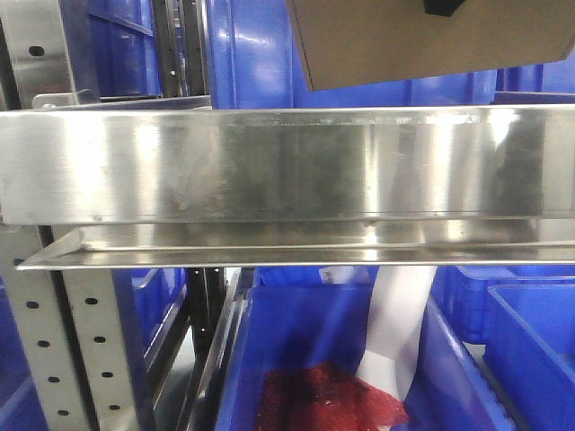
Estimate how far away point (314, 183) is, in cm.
27.0
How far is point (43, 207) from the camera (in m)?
0.27
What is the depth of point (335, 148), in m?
0.26
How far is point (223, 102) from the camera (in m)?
0.53
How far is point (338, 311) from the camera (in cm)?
88.4
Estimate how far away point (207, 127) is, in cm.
26.1
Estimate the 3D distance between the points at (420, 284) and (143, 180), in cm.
67.4
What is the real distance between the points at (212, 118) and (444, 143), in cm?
13.9
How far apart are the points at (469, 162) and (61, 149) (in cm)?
24.5
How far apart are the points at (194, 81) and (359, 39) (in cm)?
76.3
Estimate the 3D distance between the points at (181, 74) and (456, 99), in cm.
67.9
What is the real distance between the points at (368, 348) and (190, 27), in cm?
80.7
